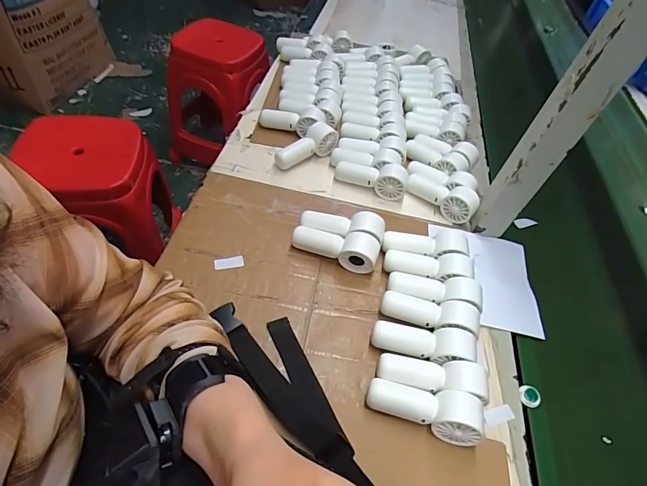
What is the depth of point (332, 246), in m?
0.469
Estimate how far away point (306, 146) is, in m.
0.584
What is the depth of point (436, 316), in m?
0.419
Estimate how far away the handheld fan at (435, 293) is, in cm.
46.0
